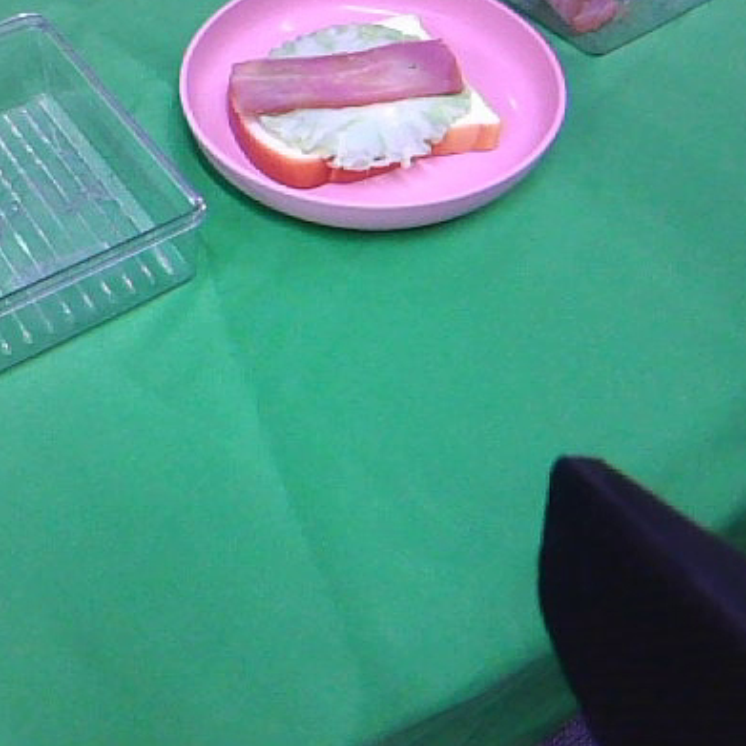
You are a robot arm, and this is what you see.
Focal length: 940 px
Query: For my lab report, what is the width of the sandwich at (352, 102)? Give it in centimeters.
Result: 12.9 cm.
Query: Estimate how far from the lens the sandwich at (352, 102) is. Give it in centimeters.
Result: 50.9 cm.
